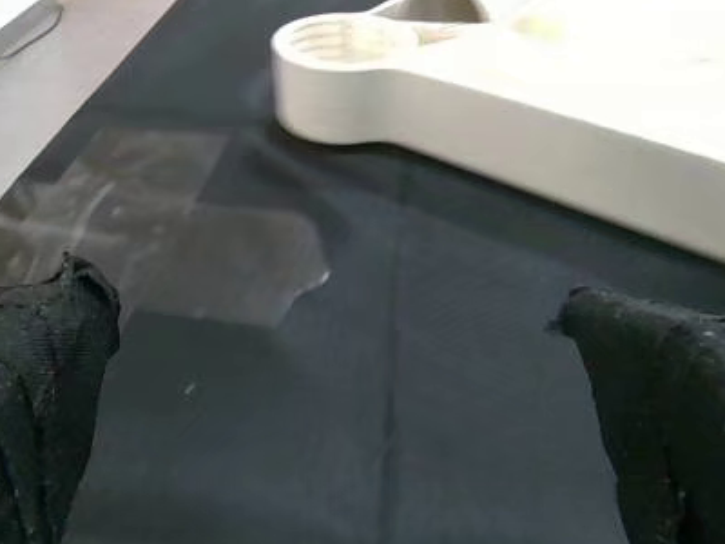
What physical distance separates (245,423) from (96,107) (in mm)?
183

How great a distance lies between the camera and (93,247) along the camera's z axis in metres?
0.241

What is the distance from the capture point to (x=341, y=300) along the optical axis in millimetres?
228

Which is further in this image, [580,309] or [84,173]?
[84,173]

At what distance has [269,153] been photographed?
287 millimetres

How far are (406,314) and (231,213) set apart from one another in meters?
0.077

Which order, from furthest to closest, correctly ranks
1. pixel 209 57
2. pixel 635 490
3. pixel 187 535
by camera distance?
pixel 209 57, pixel 187 535, pixel 635 490

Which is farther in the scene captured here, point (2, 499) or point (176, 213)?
point (176, 213)

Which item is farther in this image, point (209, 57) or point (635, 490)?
point (209, 57)

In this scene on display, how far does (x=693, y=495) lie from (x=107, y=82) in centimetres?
31.0

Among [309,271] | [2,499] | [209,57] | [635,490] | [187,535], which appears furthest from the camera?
[209,57]

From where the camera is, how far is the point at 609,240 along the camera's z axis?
25.5 centimetres

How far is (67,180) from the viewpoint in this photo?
10.56 inches

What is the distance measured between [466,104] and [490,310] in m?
0.078

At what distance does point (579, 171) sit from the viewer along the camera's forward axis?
253 mm

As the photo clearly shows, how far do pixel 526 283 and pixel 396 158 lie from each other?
0.080 meters

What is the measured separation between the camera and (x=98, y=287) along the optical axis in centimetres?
9.3

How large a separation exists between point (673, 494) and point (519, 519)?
0.325 feet

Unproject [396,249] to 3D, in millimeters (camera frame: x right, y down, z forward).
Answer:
(10, -8, 247)

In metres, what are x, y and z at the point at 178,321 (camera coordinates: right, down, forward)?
(-0.055, 0.015, 0.217)

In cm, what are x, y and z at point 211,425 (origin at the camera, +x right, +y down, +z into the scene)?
(-3.9, 3.9, 18.9)

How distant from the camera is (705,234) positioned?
24.2cm

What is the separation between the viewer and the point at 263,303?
22.5cm
